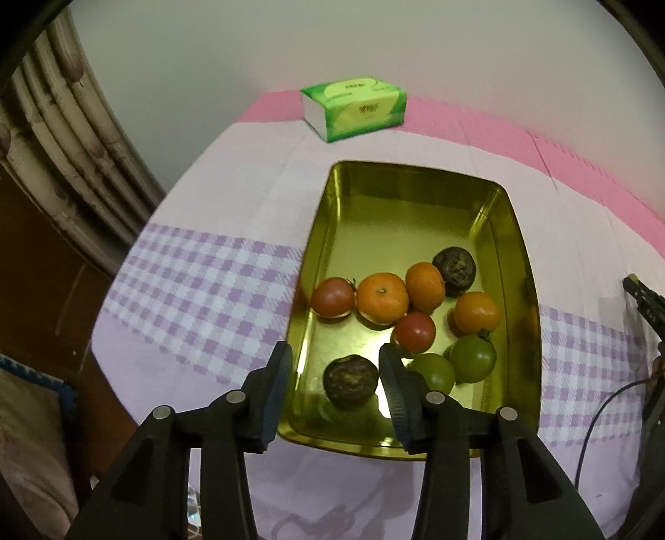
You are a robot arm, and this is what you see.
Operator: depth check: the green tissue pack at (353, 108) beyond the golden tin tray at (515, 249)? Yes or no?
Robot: yes
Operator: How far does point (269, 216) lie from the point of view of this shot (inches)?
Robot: 10.2 in
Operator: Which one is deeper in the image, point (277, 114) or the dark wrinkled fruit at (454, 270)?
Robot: point (277, 114)
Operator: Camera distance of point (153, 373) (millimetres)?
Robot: 188 mm
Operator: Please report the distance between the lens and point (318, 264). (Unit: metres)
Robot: 0.213 m
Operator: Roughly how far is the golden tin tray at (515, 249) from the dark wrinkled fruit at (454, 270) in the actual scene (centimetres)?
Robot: 6.4 cm
